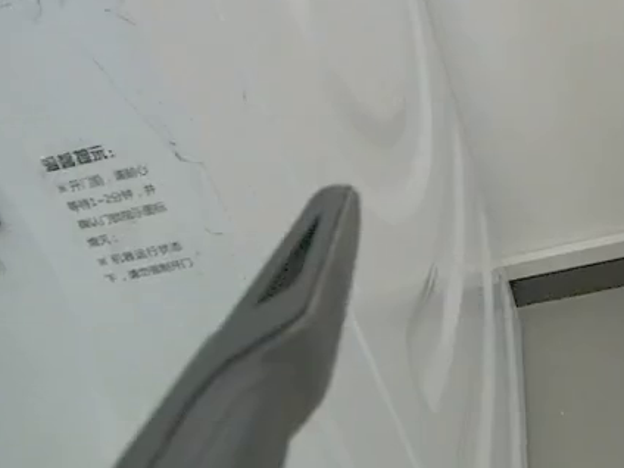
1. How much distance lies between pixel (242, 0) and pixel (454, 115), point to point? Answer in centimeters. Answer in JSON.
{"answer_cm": 44}
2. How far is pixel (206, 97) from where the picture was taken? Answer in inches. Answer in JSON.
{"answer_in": 9}
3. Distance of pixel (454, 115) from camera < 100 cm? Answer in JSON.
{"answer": true}
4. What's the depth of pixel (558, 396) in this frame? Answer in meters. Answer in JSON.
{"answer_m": 0.72}
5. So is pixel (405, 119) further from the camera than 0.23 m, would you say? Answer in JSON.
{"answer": true}
